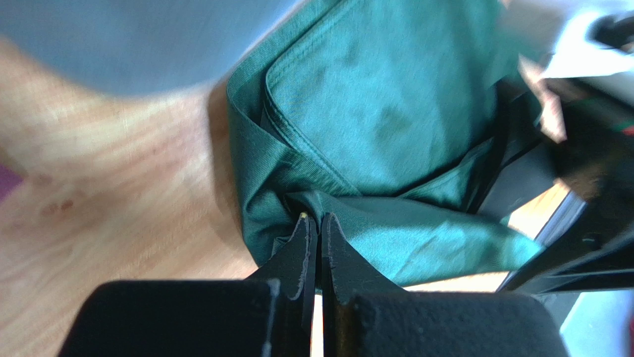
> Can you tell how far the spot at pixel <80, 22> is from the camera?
11.2cm
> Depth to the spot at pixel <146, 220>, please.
13.4cm
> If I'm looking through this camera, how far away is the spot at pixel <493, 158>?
21.3cm
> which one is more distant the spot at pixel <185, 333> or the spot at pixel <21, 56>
the spot at pixel <21, 56>
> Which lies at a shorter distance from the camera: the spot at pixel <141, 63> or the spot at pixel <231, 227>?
the spot at pixel <141, 63>
